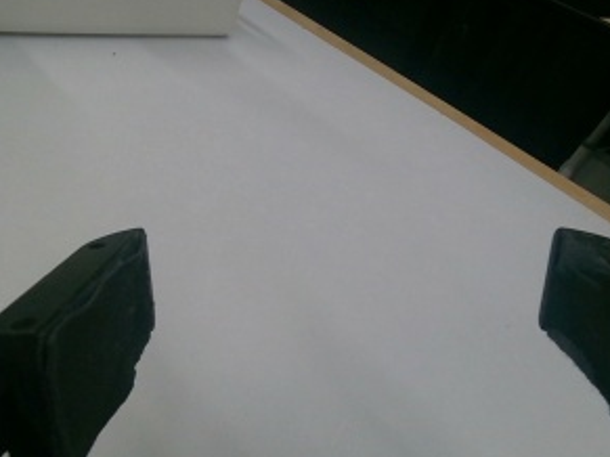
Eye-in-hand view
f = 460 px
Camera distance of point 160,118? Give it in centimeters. 29
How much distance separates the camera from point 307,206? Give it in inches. 11
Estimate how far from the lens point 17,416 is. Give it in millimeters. 62
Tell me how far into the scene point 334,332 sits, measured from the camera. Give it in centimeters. 20
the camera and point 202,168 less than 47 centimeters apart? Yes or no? yes
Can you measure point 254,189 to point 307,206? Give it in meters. 0.03
